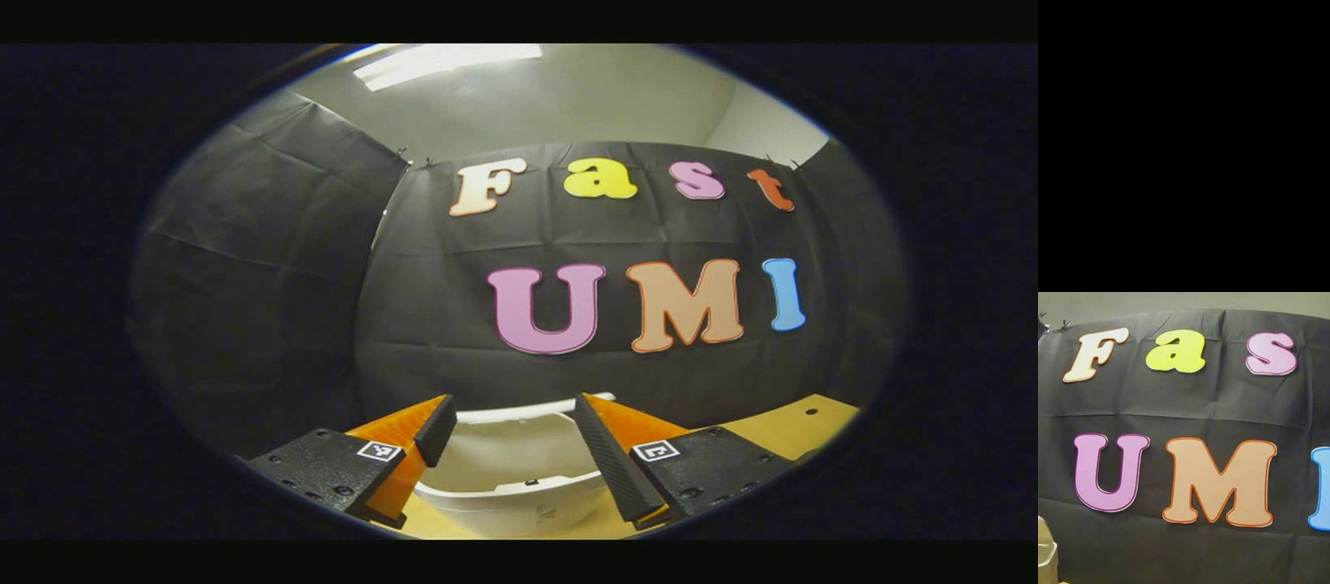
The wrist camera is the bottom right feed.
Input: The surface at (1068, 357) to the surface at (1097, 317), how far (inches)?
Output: Approximately 17.5in.
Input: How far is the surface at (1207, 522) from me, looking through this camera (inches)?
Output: Approximately 31.3in.
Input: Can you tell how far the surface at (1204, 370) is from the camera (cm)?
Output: Approximately 100.6cm.
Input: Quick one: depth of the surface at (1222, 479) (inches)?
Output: Approximately 32.8in.
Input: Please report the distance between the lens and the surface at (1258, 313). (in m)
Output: Approximately 1.087m.
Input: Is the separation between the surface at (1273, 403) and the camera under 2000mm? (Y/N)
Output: Y.
